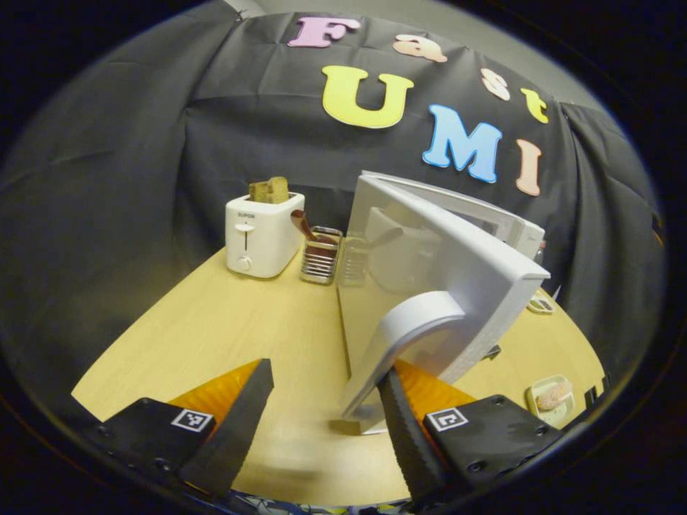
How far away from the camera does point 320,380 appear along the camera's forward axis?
0.27m

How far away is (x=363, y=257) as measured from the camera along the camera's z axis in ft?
1.03

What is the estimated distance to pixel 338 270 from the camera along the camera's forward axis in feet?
1.71

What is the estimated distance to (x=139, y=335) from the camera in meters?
0.24

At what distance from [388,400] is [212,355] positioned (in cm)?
28.2

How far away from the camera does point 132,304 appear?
51.5cm

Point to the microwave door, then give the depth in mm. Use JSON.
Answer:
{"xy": [436, 243], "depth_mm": 136}

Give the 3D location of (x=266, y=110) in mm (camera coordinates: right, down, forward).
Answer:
(-262, -614, 637)

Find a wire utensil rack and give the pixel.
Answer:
(322, 254)

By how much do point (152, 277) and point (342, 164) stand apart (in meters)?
0.84

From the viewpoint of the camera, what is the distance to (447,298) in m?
0.11

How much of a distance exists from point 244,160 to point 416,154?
2.120 feet

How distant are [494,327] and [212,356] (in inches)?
13.35

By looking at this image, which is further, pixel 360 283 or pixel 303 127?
pixel 303 127

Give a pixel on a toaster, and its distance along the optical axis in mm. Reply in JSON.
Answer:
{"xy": [261, 232], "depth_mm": 431}

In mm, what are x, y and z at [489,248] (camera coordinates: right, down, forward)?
(72, -5, 96)

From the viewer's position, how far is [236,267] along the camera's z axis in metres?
0.46

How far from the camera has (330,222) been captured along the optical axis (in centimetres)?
86.5

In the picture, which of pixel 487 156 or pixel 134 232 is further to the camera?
pixel 487 156

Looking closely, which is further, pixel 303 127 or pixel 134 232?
pixel 303 127
